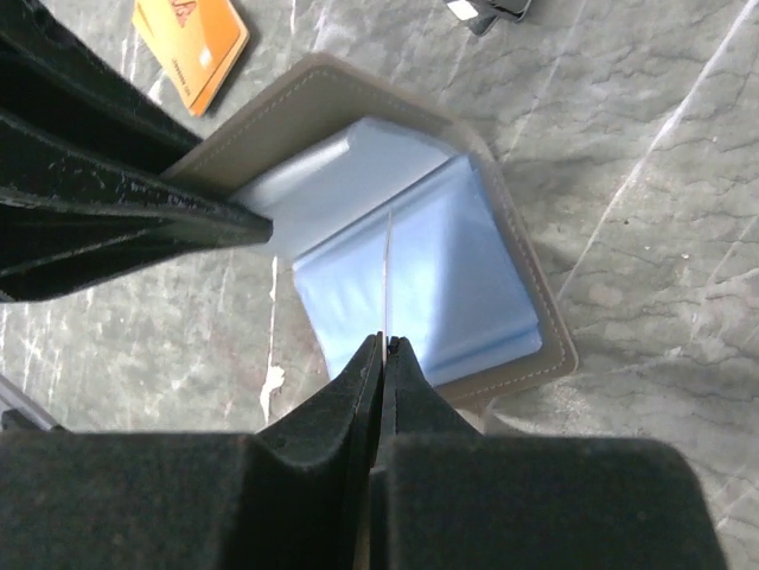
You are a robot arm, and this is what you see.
1. From where this photo was taken, how far away is the taupe-grey card holder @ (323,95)?
Around 12.2cm
2. Need the left-right offset of the taupe-grey card holder wrt the fingertips.
Left 1.4cm
3. For alignment with the orange card, is a rightward move of the end effector required? Yes or no?
No
4. How deep is the orange card relative to the fingertips, in the gripper's pointing direction?
Around 17.8cm
